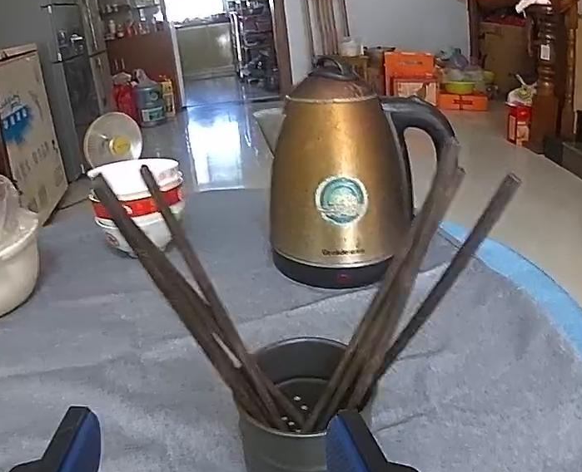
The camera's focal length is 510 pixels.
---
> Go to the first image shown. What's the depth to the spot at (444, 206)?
Roughly 28.1 centimeters.
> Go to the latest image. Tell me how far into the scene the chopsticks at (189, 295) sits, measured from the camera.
It's about 25.4 centimeters away.
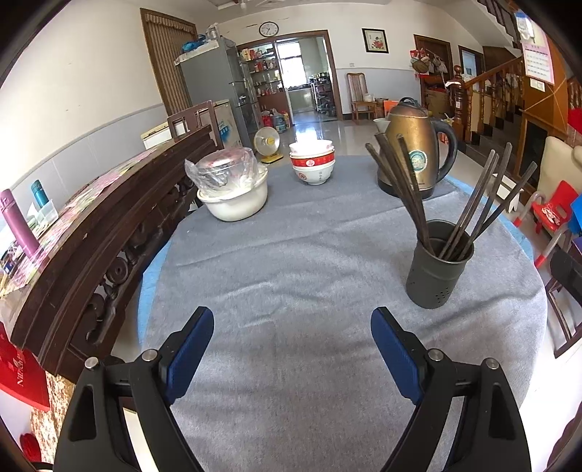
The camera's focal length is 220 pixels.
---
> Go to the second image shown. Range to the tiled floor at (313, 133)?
Roughly 334.8 centimeters.
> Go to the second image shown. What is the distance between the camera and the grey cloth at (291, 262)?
Estimated at 39.5 centimeters.
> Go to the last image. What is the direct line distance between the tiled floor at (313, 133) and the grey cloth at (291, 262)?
I get 356.3 centimeters.
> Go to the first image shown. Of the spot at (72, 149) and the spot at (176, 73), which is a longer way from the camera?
That would be the spot at (176, 73).
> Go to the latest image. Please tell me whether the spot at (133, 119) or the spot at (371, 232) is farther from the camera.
That would be the spot at (133, 119).
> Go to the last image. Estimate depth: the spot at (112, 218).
The camera is 37.0 centimeters from the spot at (112, 218).
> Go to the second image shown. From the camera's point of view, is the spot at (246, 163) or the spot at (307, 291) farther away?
The spot at (246, 163), it's more distant.
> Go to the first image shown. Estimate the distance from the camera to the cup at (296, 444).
I'd estimate 24.5 centimeters.
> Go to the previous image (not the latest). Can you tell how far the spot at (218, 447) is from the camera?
I'd say 35.7 centimeters.
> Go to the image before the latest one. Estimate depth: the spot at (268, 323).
Roughly 50.3 centimeters.
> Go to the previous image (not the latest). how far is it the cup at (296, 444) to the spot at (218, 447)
Best guess: 13.6 centimeters.
